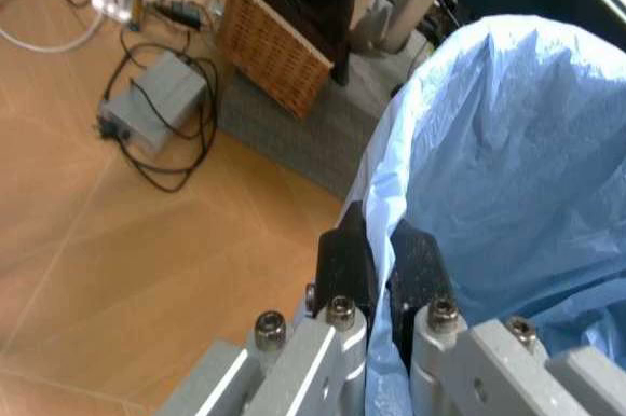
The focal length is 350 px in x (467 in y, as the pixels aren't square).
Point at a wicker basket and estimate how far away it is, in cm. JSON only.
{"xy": [260, 42], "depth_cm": 96.0}
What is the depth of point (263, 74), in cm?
101.7
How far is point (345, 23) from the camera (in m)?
1.06
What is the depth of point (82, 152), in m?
0.83
